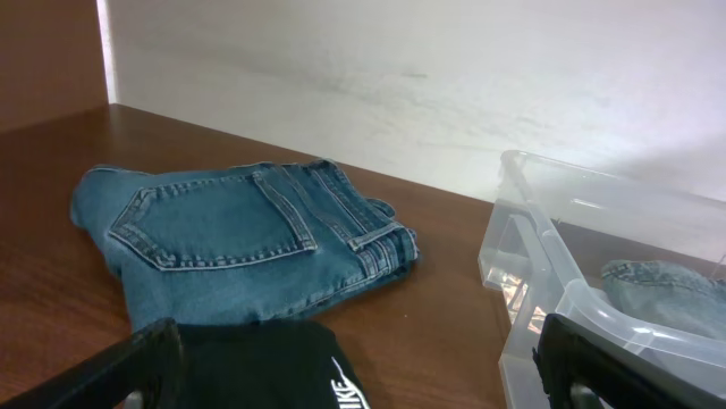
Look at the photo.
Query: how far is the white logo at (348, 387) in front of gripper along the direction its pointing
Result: Looks like 9.3 cm.
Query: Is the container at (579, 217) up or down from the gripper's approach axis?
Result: In the gripper's frame, the vertical direction toward the container at (579, 217) is down.
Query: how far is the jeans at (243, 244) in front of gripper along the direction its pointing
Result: Looks like 19.4 cm.
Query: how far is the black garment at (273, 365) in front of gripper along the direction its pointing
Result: Looks like 10.2 cm.
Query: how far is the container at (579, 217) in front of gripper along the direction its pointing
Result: Looks like 30.6 cm.
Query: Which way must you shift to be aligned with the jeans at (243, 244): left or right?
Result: Left.
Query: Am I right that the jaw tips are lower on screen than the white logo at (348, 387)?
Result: No.
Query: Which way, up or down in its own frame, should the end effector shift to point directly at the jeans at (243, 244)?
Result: In the tool frame, the vertical direction toward the jeans at (243, 244) is down.
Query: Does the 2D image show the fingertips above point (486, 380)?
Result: Yes.
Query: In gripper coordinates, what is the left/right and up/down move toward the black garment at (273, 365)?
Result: Aligning the claw with the black garment at (273, 365) in the gripper's own frame takes 6.0 cm to the left and 13.1 cm down.
